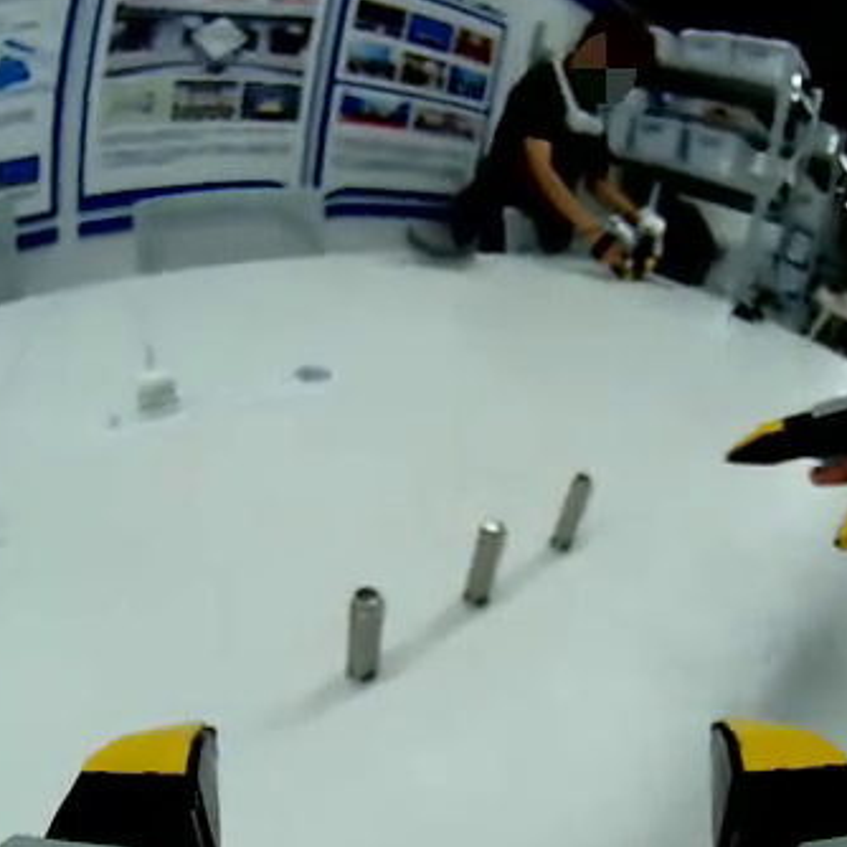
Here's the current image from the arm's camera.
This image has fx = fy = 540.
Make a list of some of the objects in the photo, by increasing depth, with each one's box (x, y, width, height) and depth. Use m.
1. silver metal cylinder: [345, 586, 40, 96]; 0.222 m
2. silver metal cylinder: [464, 520, 43, 86]; 0.283 m
3. silver metal cylinder: [550, 474, 43, 79]; 0.341 m
4. gray chair: [134, 190, 193, 84]; 0.878 m

